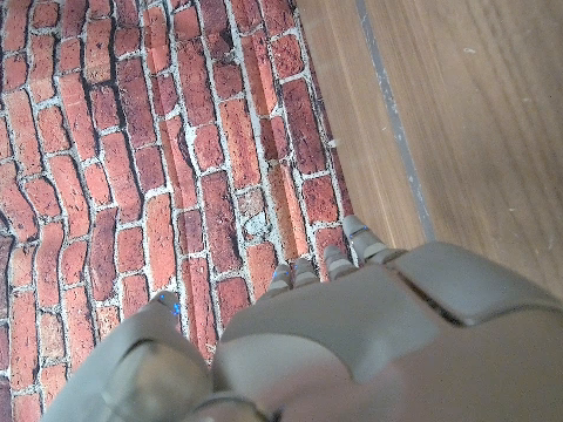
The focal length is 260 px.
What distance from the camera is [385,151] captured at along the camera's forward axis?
0.299 meters

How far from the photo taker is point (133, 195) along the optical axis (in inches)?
22.58

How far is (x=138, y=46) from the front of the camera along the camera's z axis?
1.944 feet

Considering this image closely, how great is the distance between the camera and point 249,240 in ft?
1.710

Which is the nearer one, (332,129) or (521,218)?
(521,218)

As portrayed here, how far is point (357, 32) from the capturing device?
29.6cm

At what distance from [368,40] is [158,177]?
1.560 ft

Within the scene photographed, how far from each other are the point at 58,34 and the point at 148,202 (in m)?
0.451

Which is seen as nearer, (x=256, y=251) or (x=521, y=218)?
(x=521, y=218)

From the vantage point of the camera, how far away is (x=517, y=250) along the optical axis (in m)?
0.151

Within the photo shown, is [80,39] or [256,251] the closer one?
[256,251]

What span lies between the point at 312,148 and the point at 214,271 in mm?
305

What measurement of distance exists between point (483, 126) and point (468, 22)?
5.1 cm

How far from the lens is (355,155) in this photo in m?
0.412

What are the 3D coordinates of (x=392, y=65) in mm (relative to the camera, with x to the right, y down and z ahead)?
(96, -117, 237)

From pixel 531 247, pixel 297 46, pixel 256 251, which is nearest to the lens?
pixel 531 247

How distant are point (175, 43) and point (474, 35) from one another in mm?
625

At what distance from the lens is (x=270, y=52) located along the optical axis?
577 millimetres

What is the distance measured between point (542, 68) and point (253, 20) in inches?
24.11

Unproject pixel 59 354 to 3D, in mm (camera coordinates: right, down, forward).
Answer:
(-478, 284, 529)

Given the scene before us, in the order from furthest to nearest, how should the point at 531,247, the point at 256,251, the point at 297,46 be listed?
the point at 297,46, the point at 256,251, the point at 531,247

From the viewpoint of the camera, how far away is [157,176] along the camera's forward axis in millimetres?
568

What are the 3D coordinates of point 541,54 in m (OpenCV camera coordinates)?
(0.107, -0.059, 0.116)
